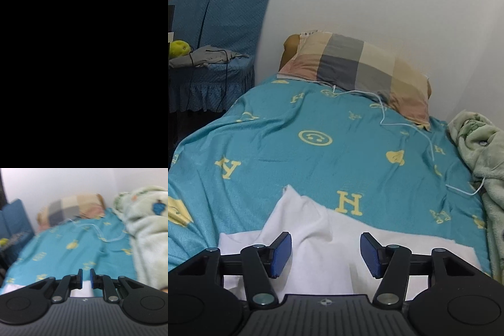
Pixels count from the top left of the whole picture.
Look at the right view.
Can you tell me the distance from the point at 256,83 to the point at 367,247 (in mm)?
1322

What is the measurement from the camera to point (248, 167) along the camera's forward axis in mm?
321

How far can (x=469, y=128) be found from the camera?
74.5cm

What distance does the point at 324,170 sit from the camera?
0.380m

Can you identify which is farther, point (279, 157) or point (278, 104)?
point (278, 104)

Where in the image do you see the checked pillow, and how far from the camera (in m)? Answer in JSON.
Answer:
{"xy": [361, 67], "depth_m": 0.893}

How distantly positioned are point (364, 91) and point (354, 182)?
608 mm

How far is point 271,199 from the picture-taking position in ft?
0.929

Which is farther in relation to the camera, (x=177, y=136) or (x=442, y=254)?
(x=177, y=136)

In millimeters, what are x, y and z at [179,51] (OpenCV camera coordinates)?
(-719, -574, 686)

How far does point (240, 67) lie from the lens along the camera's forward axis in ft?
2.554

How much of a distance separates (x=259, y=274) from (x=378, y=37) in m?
1.273

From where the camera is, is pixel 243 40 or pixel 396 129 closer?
pixel 396 129

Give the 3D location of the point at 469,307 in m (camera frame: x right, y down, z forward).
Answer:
(0.043, 0.042, 0.046)

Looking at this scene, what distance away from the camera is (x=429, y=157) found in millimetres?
617

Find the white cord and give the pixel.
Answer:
(412, 126)

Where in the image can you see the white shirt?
[316,244]

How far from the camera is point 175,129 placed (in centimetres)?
84.5

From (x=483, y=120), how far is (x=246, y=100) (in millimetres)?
922

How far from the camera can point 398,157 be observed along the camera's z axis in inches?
20.26
